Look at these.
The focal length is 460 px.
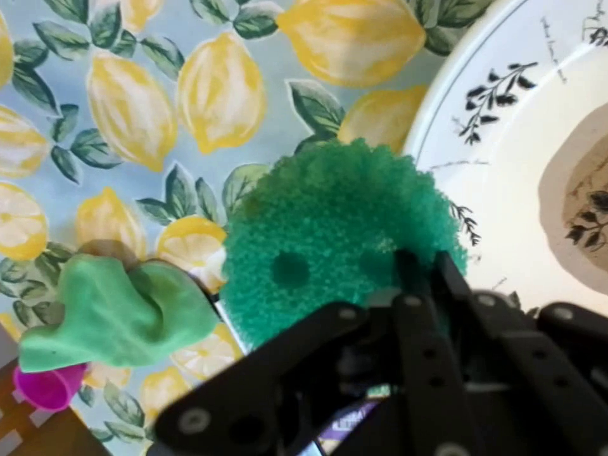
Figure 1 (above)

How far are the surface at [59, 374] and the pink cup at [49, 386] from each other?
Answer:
2.9 cm
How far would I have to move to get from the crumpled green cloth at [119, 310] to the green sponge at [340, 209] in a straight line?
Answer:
30.5 cm
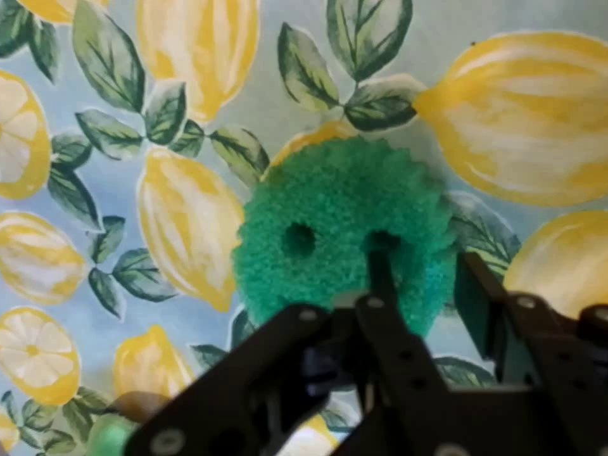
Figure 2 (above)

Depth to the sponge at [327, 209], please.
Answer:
18.5 cm
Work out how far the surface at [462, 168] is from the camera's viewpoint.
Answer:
19.5 cm
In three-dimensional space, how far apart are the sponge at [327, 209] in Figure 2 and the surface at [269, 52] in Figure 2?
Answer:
8.4 cm
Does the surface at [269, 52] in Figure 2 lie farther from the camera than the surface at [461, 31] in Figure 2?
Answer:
yes
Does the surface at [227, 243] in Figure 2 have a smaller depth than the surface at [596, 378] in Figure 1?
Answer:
no
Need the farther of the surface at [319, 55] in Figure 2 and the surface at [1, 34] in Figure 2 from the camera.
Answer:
the surface at [1, 34] in Figure 2
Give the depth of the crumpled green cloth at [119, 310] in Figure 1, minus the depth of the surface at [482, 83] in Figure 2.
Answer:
22.5 cm
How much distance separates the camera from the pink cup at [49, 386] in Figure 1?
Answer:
47.7 cm
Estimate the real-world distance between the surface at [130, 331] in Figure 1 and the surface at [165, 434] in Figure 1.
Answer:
35.6 cm
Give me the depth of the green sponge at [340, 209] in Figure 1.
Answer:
16.8 cm
